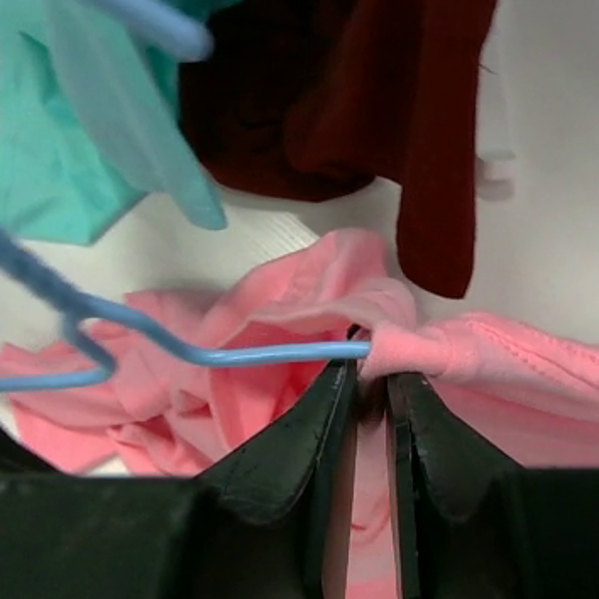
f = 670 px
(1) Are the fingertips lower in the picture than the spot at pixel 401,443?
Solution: No.
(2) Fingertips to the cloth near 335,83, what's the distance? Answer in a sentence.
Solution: The separation between the fingertips and the cloth near 335,83 measures 248mm.
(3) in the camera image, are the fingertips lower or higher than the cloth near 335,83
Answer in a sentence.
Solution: In the camera image, the fingertips appear lower than the cloth near 335,83.
